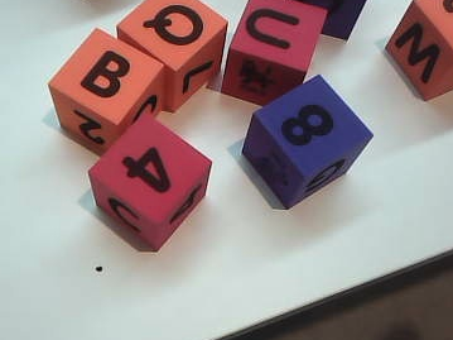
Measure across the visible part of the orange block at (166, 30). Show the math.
Physical size ≈ 6.7 cm
Edges: (141, 2), (209, 79)
Apparent size = √((209 − 141)² + (79 − 2)²) = 103 px
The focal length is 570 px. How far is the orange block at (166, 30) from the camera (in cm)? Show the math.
Depth = focal length × physical size / apparent size = 570 × 6.7 / 103 = 37.1 cm
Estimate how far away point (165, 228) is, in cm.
32.4
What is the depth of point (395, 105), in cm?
39.6
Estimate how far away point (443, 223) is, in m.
0.362
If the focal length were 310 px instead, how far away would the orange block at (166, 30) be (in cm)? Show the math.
Depth = focal length × physical size / apparent size = 310 × 6.7 / 103 = 20.2 cm
